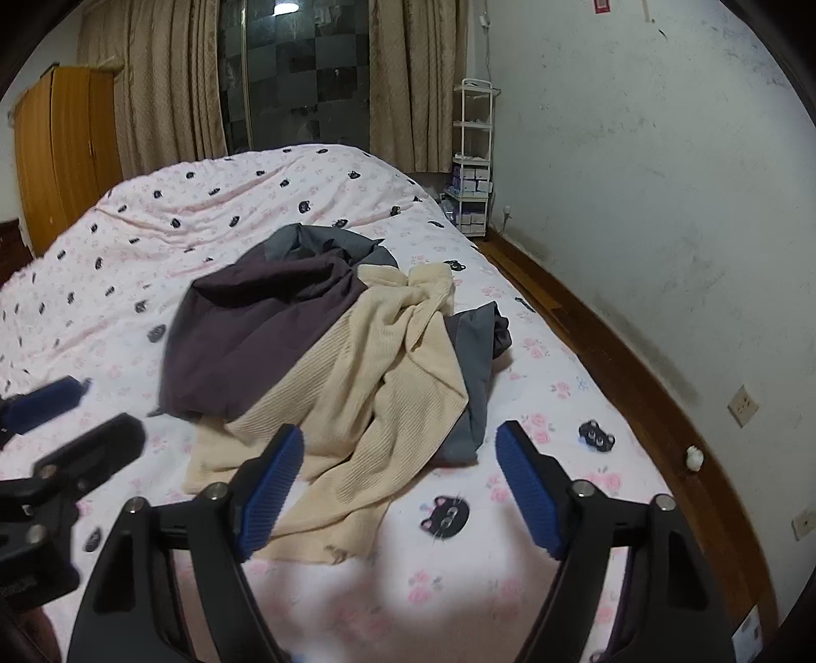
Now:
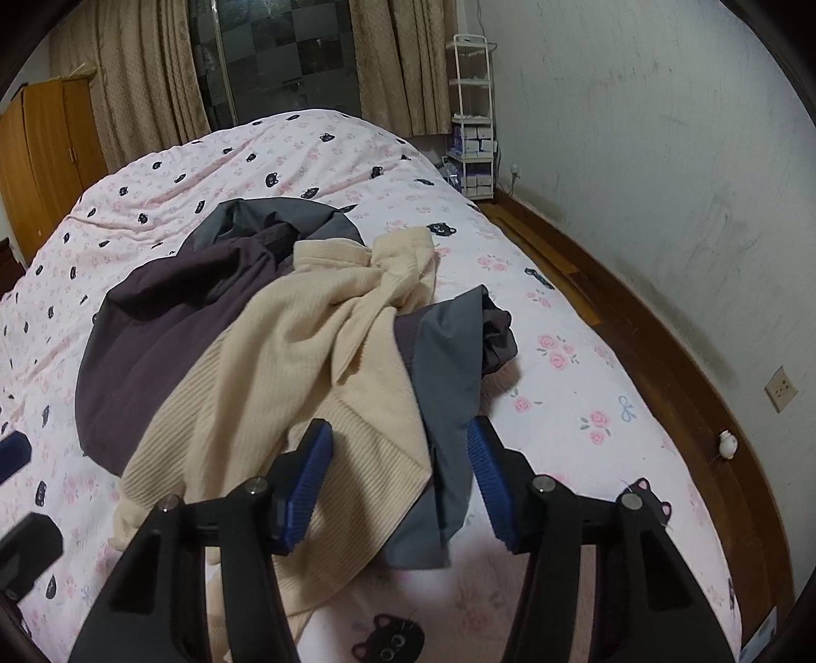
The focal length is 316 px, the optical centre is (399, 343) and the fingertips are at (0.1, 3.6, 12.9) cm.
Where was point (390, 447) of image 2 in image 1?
[443, 386]
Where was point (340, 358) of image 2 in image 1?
[411, 337]
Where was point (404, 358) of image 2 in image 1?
[451, 339]
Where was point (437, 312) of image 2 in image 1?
[468, 315]
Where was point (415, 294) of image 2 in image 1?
[444, 308]
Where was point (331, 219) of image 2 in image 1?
[375, 250]
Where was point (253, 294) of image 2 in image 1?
[358, 294]
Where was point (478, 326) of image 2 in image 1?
[491, 324]
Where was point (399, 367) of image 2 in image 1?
[448, 343]
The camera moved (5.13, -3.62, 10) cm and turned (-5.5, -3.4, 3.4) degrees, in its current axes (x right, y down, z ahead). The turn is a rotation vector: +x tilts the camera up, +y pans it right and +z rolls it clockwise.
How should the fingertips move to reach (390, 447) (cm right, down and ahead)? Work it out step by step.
Match in image 1: (443, 386)
Lens distortion: small
With the camera's turn undone = (443, 386) rotated by (5.5, 3.4, -3.4) degrees = (463, 352)
Disparity in y = 352 - 447 = -95 px
Pixels from centre = 352 - 343 = 9 px
Depth = (focal length * move down - pixels from centre * move ahead) / disparity = (316 * (-3.62) - 9 * 10) / (-95) = (-1143.92 - 90) / (-95) = -1233.92 / (-95) = 13.0 cm
Right of the camera: about -0.4 cm
Down from the camera: about 4.5 cm
Offset = (right, down, depth) - fingertips = (-0.4, 4.5, 13.0) - (0.1, 3.6, 12.9) = (-0.5, 0.9, 0.1) cm
Would the fingertips close on that exact spot? yes
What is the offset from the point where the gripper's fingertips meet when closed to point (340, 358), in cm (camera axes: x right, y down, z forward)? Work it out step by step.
Match in image 1: (411, 337)
Lens distortion: small
With the camera's turn undone = (411, 337) rotated by (5.5, 3.4, -3.4) degrees = (429, 305)
Disparity in x = 429 - 340 = 89 px
Pixels from centre = 429 - 399 = 30 px
Depth = (focal length * move right - pixels from centre * move ahead) / disparity = (316 * 5.13 - 30 * 10) / 89 = (1621.08 - 300) / 89 = 1321.08 / 89 = 14.8 cm
Right of the camera = (x - centre x) * depth / focal length = (340 - 399) * 14.8 / 316 = -2.8 cm
Down from the camera = (y - centre y) * depth / focal length = (358 - 343) * 14.8 / 316 = 0.7 cm
Offset = (right, down, depth) - fingertips = (-2.8, 0.7, 14.8) - (0.1, 3.6, 12.9) = (-2.9, -2.9, 1.9) cm
Would the fingertips close on that exact spot? no
